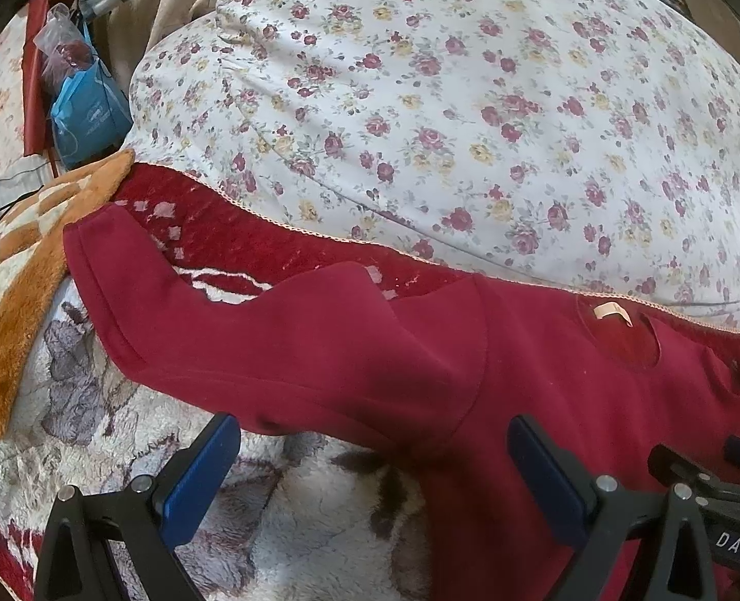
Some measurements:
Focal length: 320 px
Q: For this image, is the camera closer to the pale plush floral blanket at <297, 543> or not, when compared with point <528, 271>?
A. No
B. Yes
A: B
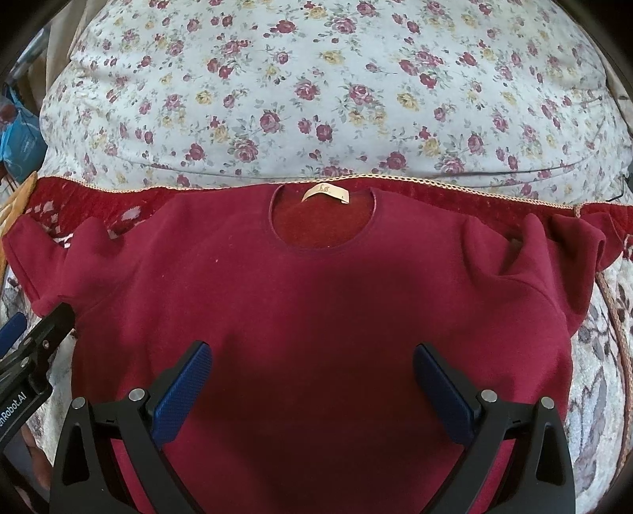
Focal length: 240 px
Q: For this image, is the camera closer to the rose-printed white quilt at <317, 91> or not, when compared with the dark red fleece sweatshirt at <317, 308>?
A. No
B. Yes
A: A
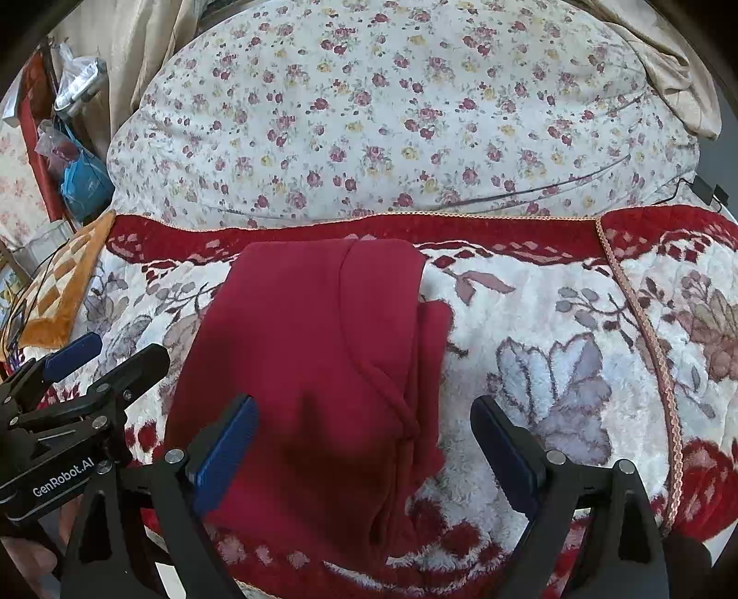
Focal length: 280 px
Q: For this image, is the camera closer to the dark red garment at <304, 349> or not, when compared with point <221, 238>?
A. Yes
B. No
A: A
